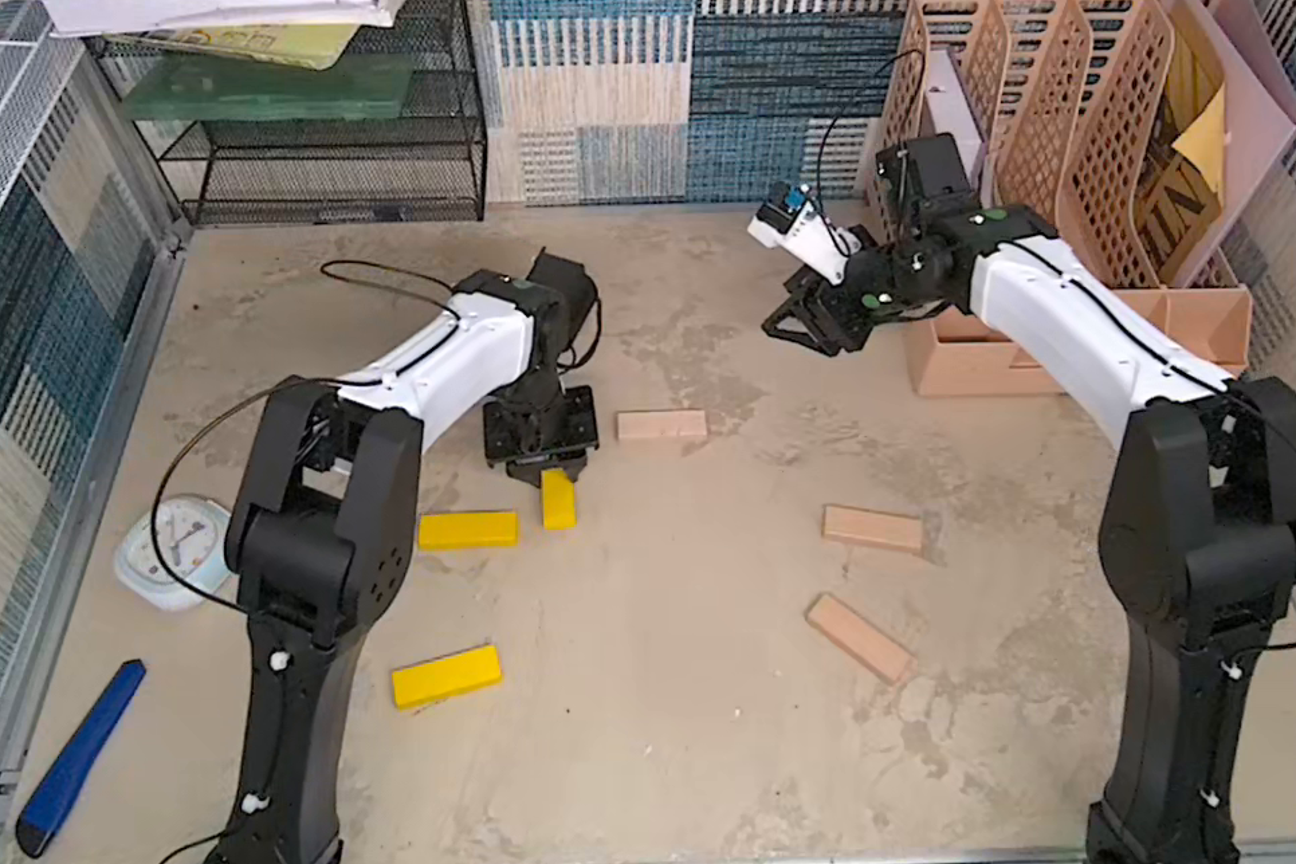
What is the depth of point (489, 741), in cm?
85.2
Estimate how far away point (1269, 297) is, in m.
1.047
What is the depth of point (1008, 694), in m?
0.869
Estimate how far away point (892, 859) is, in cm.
80.0
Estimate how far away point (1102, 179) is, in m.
1.151
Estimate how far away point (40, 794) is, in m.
0.822
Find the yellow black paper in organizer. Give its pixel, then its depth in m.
(1179, 188), 1.008 m
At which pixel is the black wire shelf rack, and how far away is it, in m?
(238, 125), 1.162 m
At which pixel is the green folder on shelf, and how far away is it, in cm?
(161, 86), 101.4 cm
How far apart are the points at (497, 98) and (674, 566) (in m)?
0.547
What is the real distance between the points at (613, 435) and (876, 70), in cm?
50.2
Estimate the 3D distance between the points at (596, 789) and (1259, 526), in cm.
52.6
